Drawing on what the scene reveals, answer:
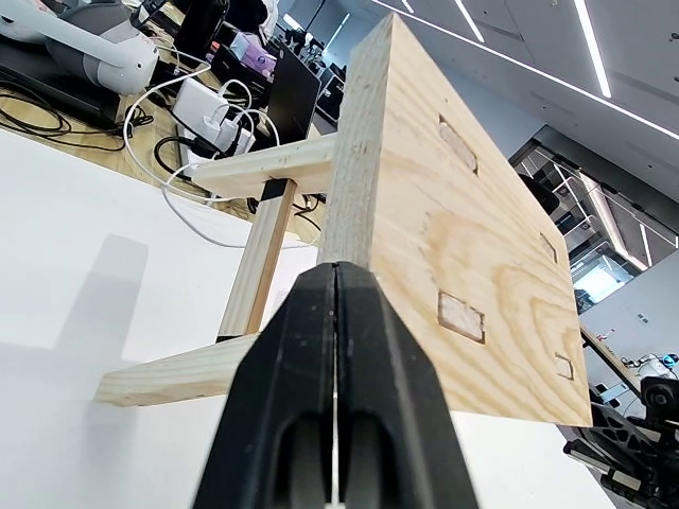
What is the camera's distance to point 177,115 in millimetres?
540

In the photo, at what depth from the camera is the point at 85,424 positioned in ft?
0.715

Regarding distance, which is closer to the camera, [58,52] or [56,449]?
[56,449]

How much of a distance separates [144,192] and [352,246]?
42.5 cm

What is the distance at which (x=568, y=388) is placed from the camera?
203mm

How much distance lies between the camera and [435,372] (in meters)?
0.062

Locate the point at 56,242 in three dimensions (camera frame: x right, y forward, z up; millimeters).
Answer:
(-262, 301, 18)

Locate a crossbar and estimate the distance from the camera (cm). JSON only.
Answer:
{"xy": [259, 255], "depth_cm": 18.4}

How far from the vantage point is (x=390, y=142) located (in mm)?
127

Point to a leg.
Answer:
(175, 375)

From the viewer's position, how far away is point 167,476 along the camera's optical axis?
227mm

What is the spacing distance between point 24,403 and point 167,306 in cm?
13.5

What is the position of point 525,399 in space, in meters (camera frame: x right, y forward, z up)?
(0.092, 0.158, -0.067)

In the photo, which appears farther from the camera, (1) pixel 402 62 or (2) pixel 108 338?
(2) pixel 108 338

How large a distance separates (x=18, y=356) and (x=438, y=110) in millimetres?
313

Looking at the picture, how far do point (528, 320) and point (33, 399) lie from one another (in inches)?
12.44

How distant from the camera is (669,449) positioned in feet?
0.831

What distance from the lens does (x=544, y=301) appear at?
0.211m

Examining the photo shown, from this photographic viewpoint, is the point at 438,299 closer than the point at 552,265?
Yes
